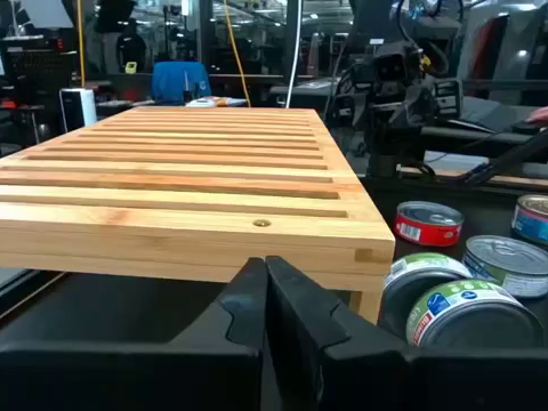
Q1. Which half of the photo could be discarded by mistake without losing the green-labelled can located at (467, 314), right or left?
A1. left

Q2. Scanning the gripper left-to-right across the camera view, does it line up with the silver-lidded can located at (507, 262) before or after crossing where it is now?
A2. after

